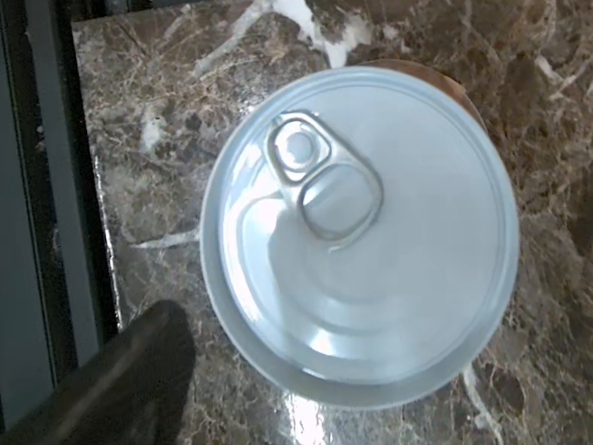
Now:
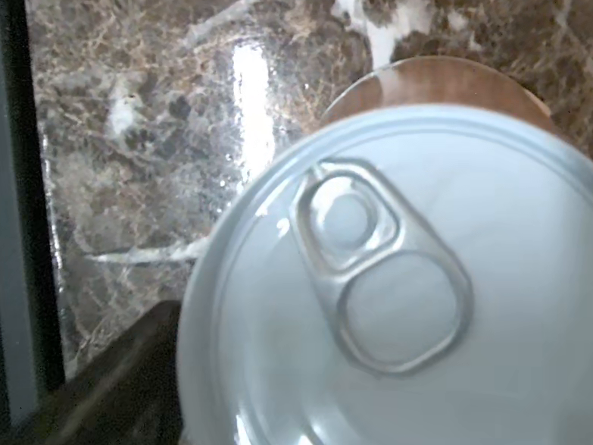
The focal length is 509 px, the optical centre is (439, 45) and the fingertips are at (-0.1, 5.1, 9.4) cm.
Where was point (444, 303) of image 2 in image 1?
[365, 194]
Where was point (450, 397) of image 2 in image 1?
[376, 254]
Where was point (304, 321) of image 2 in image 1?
[278, 216]
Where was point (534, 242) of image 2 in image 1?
[419, 151]
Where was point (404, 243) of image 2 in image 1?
[335, 158]
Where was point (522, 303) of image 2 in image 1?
[415, 188]
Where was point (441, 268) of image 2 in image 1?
[361, 172]
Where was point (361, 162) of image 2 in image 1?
[304, 111]
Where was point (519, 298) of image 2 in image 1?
[413, 185]
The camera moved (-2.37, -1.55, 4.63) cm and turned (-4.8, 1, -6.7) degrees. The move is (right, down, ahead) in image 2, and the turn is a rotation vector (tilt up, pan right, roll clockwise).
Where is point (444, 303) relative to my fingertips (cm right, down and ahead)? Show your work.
In image 1: (365, 194)
Lens distortion: small
Without the rotation = (365, 194) rotated by (4.8, -1, 6.7) degrees = (343, 139)
Parallax in y = 139 - 303 = -164 px
Pixels from centre = 139 - 45 = 94 px
Depth = (focal length · move down - pixels from centre · move ahead) / parallax = (509 · (-1.55) - 94 · 4.63) / (-164) = (-788.95 - 435.22) / (-164) = -1224.17 / (-164) = 7.5 cm
Right of the camera ≈ 0.1 cm
Down from the camera ≈ 3.5 cm
Offset = (right, down, depth) - fingertips = (0.1, 3.5, 7.5) - (-0.1, 5.1, 9.4) = (0.2, -1.6, -1.9) cm
Between the fingers? no
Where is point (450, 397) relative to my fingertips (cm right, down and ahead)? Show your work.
In image 1: (376, 254)
Lens distortion: small
Without the rotation = (376, 254) rotated by (4.8, -1, 6.7) degrees = (348, 197)
Parallax in y = 197 - 397 = -200 px
Pixels from centre = 197 - 45 = 152 px
Depth = (focal length · move down - pixels from centre · move ahead) / parallax = (509 · (-1.55) - 152 · 4.63) / (-200) = (-788.95 - 703.76) / (-200) = -1492.71 / (-200) = 7.5 cm
Right of the camera ≈ 0.2 cm
Down from the camera ≈ 4.8 cm
Offset = (right, down, depth) - fingertips = (0.2, 4.8, 7.5) - (-0.1, 5.1, 9.4) = (0.3, -0.3, -1.9) cm
Between the fingers? maybe
